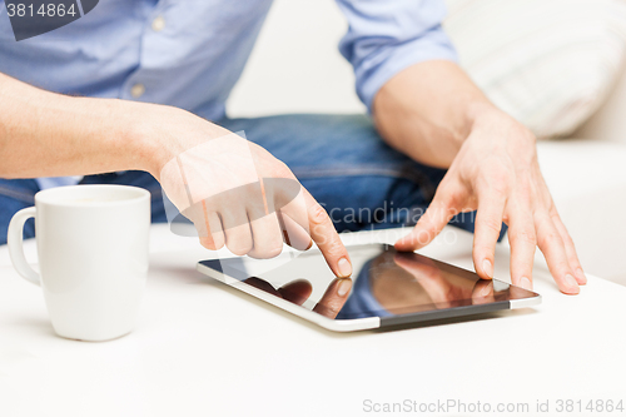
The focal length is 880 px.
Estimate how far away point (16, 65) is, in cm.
91.0
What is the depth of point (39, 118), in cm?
73.1
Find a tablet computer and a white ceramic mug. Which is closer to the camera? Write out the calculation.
Tablet computer: pixel (368, 287), depth ≈ 69.8 cm
White ceramic mug: pixel (88, 257), depth ≈ 59.0 cm
Compare the depths: 59.0 < 69.8
Answer: white ceramic mug
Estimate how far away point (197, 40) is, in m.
1.011
